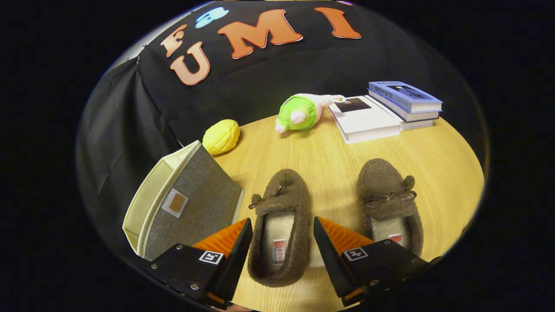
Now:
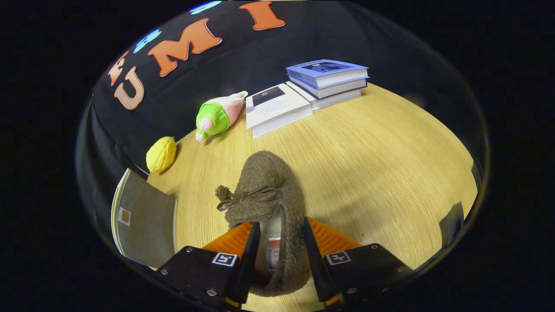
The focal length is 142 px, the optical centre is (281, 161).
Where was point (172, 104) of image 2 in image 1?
[241, 89]
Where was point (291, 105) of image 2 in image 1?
[385, 121]
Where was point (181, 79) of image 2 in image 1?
[253, 67]
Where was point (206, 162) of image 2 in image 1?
[287, 156]
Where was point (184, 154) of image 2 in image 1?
[251, 142]
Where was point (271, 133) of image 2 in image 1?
[365, 143]
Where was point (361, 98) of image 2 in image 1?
[432, 127]
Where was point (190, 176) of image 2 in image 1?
[262, 167]
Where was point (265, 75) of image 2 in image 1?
[340, 83]
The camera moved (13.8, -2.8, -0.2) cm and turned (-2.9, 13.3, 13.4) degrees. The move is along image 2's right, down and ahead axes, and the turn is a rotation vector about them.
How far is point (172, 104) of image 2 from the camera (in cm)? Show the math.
Same point in image 1: (241, 89)
Lens distortion: too large to triangulate
Depth by eye ≈ 51.4 cm
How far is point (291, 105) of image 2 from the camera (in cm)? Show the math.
Same point in image 1: (385, 121)
Lens distortion: too large to triangulate
Depth by eye ≈ 33.1 cm
